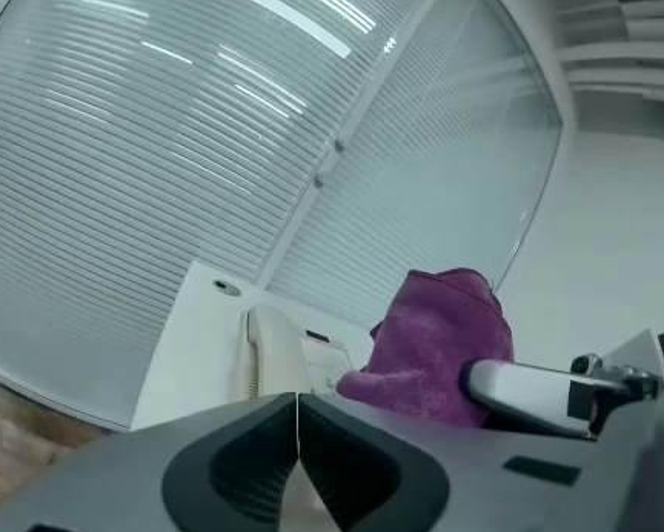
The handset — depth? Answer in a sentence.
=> The distance from the camera to the handset is 19.3 cm.
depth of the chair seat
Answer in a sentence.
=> I can't find the chair seat in this picture.
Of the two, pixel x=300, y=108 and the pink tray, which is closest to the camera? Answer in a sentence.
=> The camera can't see the pink tray from here.
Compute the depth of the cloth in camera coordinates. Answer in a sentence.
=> The cloth has a depth from the camera of 12.8 cm.
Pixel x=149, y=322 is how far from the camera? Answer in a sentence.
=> Pixel x=149, y=322 has a depth from the camera of 51.8 cm.
